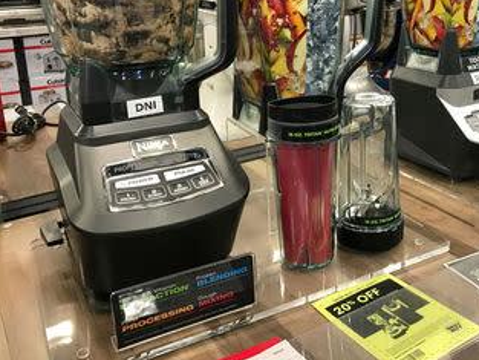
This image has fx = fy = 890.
Query: I'd like the distance from the camera to the blender located at x=136, y=100. Use centimetres.
Result: 94.3 centimeters
Query: Please compute the straight-line distance between the blender jar with brown contents located at x=126, y=14 and the blender jar with red contents located at x=305, y=176. Use centimetres.
Result: 25.4 centimeters
Query: Of the two, the surface at x=271, y=75 and the blender jar with red contents located at x=305, y=176, which is closest to the camera?
Result: the blender jar with red contents located at x=305, y=176
Query: What's the z-distance of the blender jar with brown contents located at x=126, y=14 from the camera? Use centimetres.
Result: 92.7 centimeters
Query: Quick sanity check: the surface at x=219, y=190 more than 70 centimeters out from the camera? Return a boolean.
Result: true
Query: What depth does the camera see the surface at x=456, y=227 at? Use centimetres.
Result: 111.5 centimeters
Query: From this vantage point, how far off is the surface at x=100, y=91? Use centimetres.
Result: 92.4 centimeters
Query: Q: distance between the surface at x=100, y=91 and the blender located at x=136, y=100? Use centimetres.
Result: 4.0 centimeters
